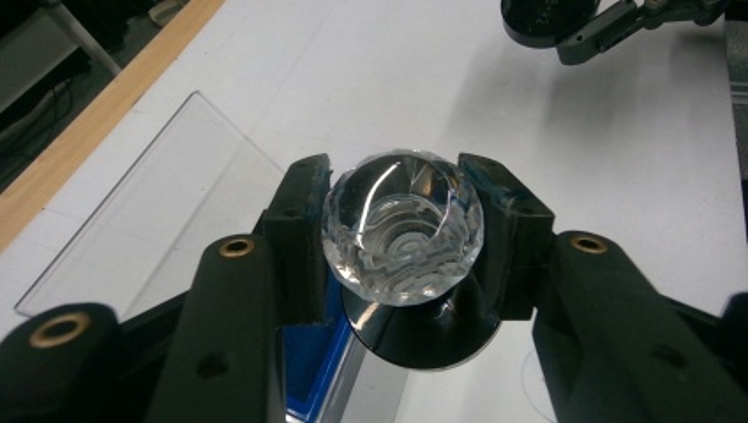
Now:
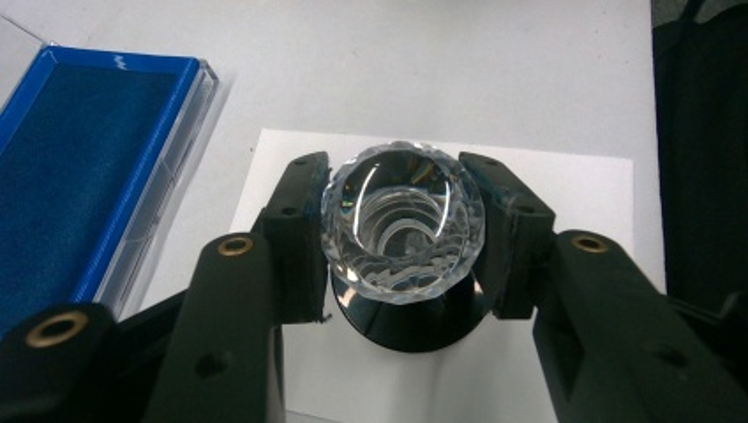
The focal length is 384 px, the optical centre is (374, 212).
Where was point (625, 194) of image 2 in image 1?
hidden
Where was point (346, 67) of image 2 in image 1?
hidden
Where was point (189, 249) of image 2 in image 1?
hidden
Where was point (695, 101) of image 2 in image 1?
out of view
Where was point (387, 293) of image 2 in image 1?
moved
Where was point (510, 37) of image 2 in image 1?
[629, 210]
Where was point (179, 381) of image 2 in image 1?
on the gripper
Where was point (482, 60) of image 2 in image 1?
[607, 226]
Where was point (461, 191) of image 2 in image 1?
moved
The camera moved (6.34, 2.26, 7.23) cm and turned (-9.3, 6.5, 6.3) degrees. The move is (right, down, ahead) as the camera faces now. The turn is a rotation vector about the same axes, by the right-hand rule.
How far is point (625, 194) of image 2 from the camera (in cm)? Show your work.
In image 1: hidden, so can't triangulate
Depth by eye: about 13.6 cm
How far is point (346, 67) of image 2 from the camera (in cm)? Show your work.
In image 1: hidden, so can't triangulate
Depth by eye: about 17.5 cm
